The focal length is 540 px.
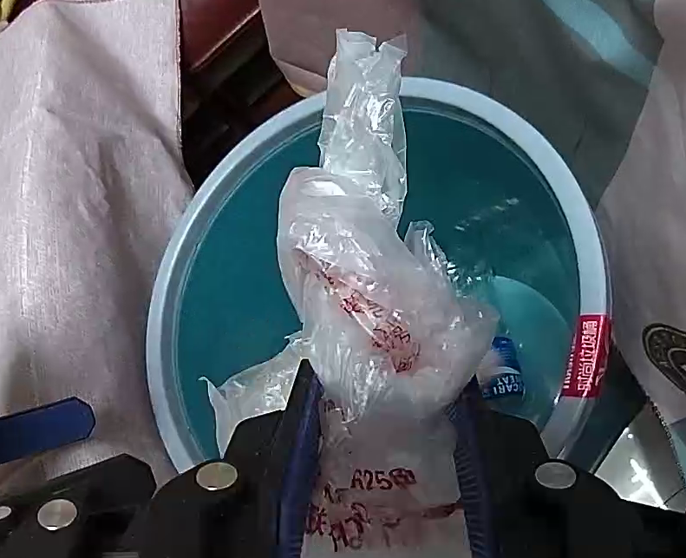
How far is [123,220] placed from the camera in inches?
13.38

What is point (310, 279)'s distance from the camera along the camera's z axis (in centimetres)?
11.3

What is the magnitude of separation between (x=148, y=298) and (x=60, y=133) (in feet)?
0.465

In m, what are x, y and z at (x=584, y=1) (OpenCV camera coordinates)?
(0.083, -0.096, 0.154)

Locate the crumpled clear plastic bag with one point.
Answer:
[382, 370]

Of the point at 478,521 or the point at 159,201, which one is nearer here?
the point at 478,521

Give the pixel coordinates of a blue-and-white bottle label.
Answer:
(503, 379)

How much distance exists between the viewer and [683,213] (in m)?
0.152

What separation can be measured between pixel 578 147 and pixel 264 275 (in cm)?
20.6

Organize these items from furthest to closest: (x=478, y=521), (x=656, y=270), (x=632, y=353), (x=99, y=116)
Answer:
(x=99, y=116) > (x=632, y=353) > (x=656, y=270) > (x=478, y=521)

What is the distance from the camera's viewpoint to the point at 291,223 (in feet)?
0.383

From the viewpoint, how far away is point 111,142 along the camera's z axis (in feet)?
1.225

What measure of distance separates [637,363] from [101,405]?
0.942 ft

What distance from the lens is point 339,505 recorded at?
0.350 ft

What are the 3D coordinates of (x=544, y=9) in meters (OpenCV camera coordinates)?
(0.078, -0.105, 0.179)

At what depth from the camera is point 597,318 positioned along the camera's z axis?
17.8 cm

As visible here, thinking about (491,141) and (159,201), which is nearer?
(491,141)

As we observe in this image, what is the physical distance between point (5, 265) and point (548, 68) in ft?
1.038

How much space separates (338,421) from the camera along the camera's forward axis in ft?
0.349
